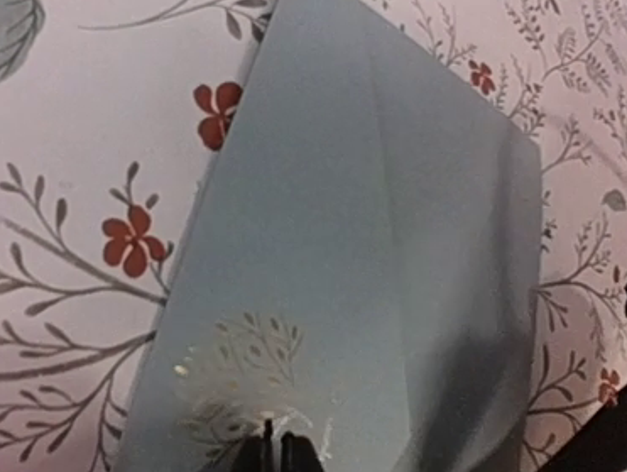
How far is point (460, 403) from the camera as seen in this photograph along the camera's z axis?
141 mm

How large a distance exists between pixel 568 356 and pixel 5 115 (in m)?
0.18

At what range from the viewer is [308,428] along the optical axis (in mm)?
113

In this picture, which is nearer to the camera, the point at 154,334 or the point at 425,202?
the point at 154,334

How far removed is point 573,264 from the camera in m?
0.19

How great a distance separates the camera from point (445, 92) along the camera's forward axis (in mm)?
170

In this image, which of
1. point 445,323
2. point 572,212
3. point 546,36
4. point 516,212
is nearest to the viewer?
point 445,323

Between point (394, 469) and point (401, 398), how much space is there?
1.7 centimetres

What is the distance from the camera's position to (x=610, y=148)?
241 millimetres

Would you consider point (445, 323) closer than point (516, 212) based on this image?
Yes

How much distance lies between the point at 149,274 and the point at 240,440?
1.41 inches

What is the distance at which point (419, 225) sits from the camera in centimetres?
14.7

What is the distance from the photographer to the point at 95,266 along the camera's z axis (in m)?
0.10

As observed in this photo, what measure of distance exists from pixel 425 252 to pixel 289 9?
7.1 cm

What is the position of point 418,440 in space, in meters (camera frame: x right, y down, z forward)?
(0.025, 0.048, 0.130)

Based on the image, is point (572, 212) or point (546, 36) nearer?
point (572, 212)

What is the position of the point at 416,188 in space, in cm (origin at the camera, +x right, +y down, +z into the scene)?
(2.7, -1.2, 15.0)

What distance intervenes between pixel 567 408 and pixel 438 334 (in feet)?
0.22

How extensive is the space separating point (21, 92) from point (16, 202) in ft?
0.07

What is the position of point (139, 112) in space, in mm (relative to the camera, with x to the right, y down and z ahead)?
(-35, -24, 109)

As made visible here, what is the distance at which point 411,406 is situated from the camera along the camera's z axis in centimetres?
13.1

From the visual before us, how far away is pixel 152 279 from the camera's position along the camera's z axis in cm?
10.3

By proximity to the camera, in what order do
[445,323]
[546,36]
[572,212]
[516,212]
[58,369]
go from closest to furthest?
[58,369]
[445,323]
[516,212]
[572,212]
[546,36]
